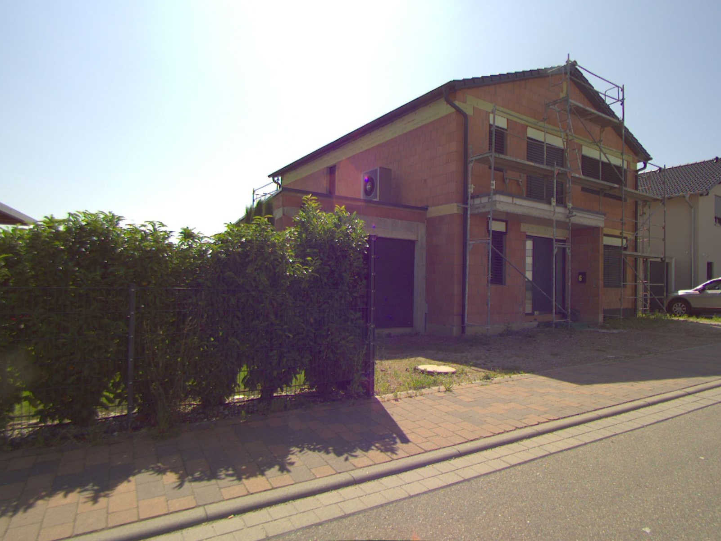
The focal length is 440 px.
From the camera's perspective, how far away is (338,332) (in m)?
5.21

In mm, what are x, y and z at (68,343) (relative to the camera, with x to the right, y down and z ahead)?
(-2536, 608, 3979)

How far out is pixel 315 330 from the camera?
16.7 feet

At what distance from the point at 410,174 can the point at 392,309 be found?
377cm

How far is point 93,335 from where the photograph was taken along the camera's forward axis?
4023 millimetres

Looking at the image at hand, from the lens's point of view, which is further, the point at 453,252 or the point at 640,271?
the point at 640,271

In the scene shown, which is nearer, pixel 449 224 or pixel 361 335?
pixel 361 335

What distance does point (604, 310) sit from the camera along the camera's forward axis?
45.9ft

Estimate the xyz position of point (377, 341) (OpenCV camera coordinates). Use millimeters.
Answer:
(412, 1580, 10264)

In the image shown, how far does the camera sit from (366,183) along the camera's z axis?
12.9 m

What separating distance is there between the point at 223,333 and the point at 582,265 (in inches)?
477

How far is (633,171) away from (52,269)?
16207 mm

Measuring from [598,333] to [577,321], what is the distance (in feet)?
4.72

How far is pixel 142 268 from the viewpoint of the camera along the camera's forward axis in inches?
174

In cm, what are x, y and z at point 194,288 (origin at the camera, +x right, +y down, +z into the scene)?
(-172, 18, 471)

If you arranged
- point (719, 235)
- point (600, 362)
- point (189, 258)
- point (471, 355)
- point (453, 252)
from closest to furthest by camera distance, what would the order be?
1. point (189, 258)
2. point (600, 362)
3. point (471, 355)
4. point (453, 252)
5. point (719, 235)

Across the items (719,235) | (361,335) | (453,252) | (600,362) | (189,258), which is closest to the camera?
(189,258)

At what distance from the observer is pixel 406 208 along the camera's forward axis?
1179cm

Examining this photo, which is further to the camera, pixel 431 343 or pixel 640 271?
pixel 640 271

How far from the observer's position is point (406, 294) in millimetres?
12052

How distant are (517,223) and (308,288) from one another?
30.4ft

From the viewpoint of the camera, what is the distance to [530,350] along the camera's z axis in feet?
29.0

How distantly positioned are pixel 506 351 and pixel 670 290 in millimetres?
13945
